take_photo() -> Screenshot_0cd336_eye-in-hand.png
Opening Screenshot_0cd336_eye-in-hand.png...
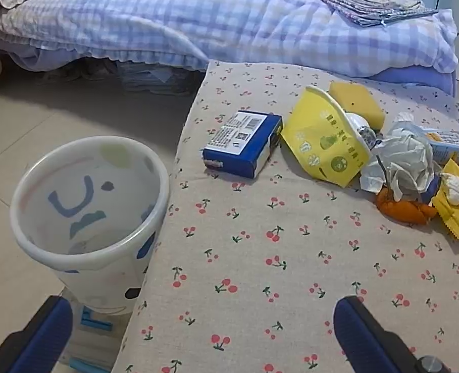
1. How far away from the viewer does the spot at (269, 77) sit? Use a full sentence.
Relative to the camera, the spot at (269, 77) sits at a depth of 486 mm.
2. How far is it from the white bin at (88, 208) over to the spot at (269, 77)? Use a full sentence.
The 3D distance between the white bin at (88, 208) and the spot at (269, 77) comes to 351 mm.
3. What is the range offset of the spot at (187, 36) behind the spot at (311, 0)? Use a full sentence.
Relative to the spot at (311, 0), the spot at (187, 36) is further back by 97 mm.
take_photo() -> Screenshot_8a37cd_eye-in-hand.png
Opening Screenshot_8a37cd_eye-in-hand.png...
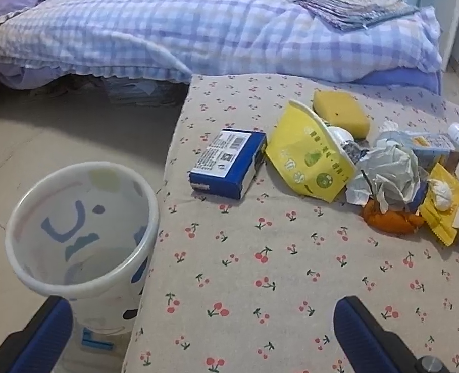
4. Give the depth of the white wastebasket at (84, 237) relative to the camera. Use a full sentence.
The camera is separated from the white wastebasket at (84, 237) by 441 mm.
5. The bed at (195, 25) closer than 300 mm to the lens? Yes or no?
No.
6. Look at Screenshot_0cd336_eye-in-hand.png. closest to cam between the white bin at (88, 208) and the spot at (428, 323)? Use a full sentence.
Of the white bin at (88, 208) and the spot at (428, 323), nearest the camera position is the spot at (428, 323).
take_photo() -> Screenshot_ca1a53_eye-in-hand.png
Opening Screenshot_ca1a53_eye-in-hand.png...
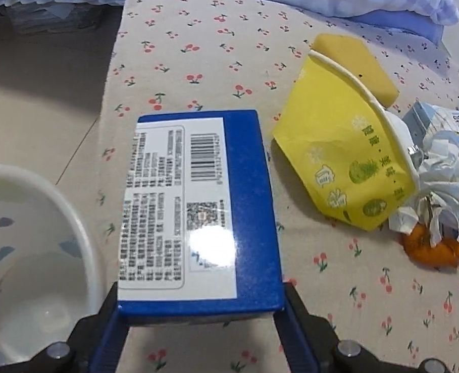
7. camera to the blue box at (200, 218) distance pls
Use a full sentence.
Measured from the camera, the blue box at (200, 218) is 107 mm away.
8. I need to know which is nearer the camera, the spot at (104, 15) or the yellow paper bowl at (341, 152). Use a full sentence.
Between the spot at (104, 15) and the yellow paper bowl at (341, 152), the one more in the foreground is the yellow paper bowl at (341, 152).
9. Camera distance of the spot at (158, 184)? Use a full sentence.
The spot at (158, 184) lies at roughly 113 mm from the camera.
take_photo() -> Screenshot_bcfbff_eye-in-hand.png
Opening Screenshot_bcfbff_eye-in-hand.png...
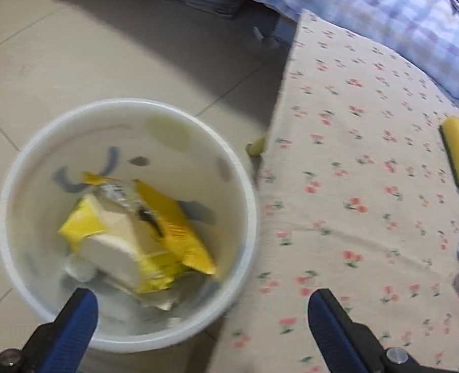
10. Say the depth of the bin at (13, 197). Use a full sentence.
Seen from the camera, the bin at (13, 197) lies at a depth of 179 mm.
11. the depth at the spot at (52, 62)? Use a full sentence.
Relative to the camera, the spot at (52, 62) sits at a depth of 616 mm.
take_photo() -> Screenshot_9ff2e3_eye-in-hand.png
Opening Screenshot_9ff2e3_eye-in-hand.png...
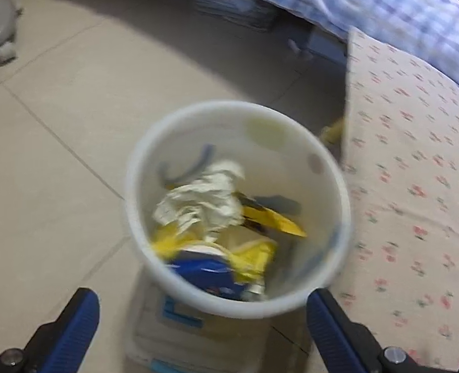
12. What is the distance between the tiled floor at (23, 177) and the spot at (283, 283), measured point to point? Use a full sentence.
The 3D distance between the tiled floor at (23, 177) and the spot at (283, 283) comes to 527 mm.
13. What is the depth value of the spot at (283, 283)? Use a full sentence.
The spot at (283, 283) is at a depth of 318 mm.
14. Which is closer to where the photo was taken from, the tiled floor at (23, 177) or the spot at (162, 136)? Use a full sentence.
Between the tiled floor at (23, 177) and the spot at (162, 136), the lens is nearest to the spot at (162, 136).
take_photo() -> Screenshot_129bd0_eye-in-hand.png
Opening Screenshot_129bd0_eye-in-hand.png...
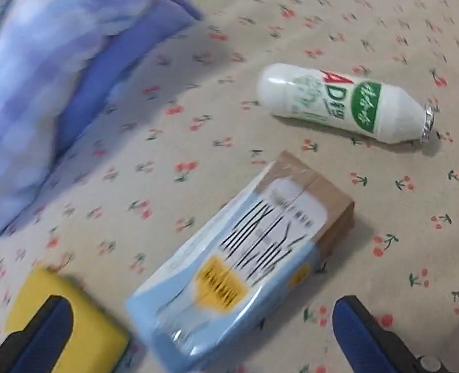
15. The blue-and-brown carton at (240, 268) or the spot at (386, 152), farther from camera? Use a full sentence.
Measured from the camera, the farther of the blue-and-brown carton at (240, 268) and the spot at (386, 152) is the spot at (386, 152).
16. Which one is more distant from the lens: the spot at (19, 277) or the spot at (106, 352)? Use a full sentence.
Of the spot at (19, 277) and the spot at (106, 352), the one with the larger depth is the spot at (19, 277).
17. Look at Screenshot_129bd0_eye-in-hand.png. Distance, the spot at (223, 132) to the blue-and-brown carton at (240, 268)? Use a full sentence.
The real-world distance between the spot at (223, 132) and the blue-and-brown carton at (240, 268) is approximately 116 mm.
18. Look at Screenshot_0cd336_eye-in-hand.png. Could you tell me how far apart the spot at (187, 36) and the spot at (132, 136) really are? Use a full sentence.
The distance from the spot at (187, 36) to the spot at (132, 136) is 361 mm.
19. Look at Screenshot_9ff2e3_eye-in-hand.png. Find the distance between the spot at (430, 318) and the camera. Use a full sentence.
From where the picture was taken, the spot at (430, 318) is about 202 mm away.
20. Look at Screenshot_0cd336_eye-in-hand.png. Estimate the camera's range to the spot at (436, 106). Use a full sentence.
The spot at (436, 106) appears at a camera distance of 484 mm.
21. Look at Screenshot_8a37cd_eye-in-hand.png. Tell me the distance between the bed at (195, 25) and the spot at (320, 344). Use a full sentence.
In the real scene, the bed at (195, 25) and the spot at (320, 344) are separated by 640 mm, point to point.
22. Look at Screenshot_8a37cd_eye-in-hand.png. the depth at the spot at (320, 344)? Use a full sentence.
The spot at (320, 344) sits 211 mm from the camera.
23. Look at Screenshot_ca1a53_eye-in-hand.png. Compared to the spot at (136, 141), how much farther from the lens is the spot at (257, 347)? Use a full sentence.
Measured from the camera, the spot at (257, 347) sits behind the spot at (136, 141) by 34 mm.
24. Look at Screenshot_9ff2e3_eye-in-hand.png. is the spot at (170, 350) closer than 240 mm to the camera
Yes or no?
No.
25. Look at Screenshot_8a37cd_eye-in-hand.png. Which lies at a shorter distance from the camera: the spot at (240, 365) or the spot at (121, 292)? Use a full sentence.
In the depth comparison of the spot at (240, 365) and the spot at (121, 292), the closer one is the spot at (240, 365).
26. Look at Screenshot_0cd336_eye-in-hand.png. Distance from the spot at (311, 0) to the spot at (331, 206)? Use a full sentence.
A straight line from the spot at (331, 206) to the spot at (311, 0) would be 486 mm long.
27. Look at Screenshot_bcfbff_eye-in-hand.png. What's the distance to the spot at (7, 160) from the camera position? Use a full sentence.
The camera sees the spot at (7, 160) at a depth of 487 mm.
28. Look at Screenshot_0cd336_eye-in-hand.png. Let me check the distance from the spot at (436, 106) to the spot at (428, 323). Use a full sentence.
The direct distance between the spot at (436, 106) and the spot at (428, 323) works out to 448 mm.
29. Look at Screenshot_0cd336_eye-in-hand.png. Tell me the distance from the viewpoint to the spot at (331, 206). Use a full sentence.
The distance between the lens and the spot at (331, 206) is 294 mm.
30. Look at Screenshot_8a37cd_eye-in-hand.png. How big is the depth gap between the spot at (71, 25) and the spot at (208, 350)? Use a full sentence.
The difference in camera distance, the spot at (71, 25) minus the spot at (208, 350), is 522 mm.
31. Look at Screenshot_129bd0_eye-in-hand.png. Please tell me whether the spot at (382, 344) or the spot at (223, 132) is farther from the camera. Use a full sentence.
Between the spot at (223, 132) and the spot at (382, 344), the one that lies farther from the camera is the spot at (223, 132).
